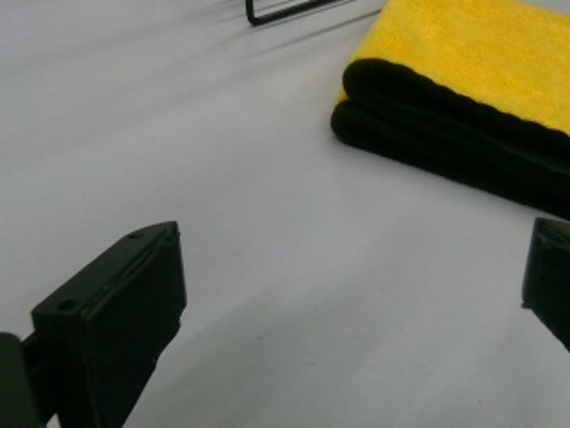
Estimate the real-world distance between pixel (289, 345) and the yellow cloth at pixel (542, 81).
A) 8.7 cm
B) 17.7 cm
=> B) 17.7 cm
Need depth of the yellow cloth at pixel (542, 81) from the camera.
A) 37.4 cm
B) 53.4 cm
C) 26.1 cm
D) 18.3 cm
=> D) 18.3 cm
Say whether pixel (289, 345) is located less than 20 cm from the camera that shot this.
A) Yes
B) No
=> A) Yes
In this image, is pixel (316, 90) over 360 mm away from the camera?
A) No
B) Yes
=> A) No
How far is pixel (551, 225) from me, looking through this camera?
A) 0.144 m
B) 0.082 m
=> B) 0.082 m
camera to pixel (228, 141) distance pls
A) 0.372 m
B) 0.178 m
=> B) 0.178 m
